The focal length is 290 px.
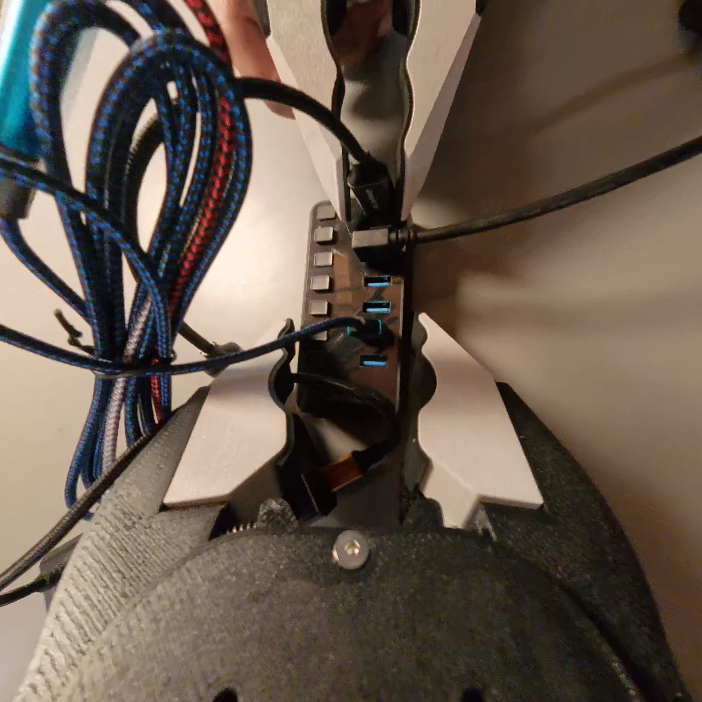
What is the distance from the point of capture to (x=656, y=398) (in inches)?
4.76

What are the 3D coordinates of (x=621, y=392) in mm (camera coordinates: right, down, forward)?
(114, 18, 124)

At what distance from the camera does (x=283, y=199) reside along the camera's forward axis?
0.606ft

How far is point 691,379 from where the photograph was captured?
0.119 metres

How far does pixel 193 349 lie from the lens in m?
0.187

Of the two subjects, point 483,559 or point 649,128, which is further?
point 649,128

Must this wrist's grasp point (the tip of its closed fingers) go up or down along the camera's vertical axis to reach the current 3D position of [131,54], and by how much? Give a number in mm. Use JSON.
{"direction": "up", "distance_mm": 41}

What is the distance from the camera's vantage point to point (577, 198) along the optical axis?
104mm

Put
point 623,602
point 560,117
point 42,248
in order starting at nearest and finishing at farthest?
point 623,602, point 560,117, point 42,248

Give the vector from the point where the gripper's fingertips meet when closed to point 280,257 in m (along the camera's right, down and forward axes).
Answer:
(-0.043, -0.041, 0.027)

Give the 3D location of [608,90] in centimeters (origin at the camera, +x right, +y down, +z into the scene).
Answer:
(12.5, -12.6, 14.3)

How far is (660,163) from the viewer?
10.1 cm

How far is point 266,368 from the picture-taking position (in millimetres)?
100

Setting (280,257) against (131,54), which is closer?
(131,54)

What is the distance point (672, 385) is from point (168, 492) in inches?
7.11

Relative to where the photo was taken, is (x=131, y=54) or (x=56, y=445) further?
(x=56, y=445)

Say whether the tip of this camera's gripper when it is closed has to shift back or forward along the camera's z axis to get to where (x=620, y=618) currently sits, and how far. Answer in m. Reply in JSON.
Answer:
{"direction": "back", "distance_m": 0.107}

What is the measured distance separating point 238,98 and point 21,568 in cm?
14.8

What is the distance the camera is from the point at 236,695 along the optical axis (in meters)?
0.039

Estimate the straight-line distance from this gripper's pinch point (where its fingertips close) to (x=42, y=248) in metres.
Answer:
0.275

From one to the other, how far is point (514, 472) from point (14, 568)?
5.93 inches

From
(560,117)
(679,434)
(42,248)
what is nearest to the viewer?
(679,434)

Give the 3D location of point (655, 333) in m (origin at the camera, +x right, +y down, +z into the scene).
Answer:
(0.128, -0.007, 0.124)

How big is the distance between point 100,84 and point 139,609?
1.250ft

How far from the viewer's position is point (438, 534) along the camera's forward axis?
52 mm

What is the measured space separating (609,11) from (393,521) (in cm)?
27.4

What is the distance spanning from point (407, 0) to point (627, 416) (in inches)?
7.10
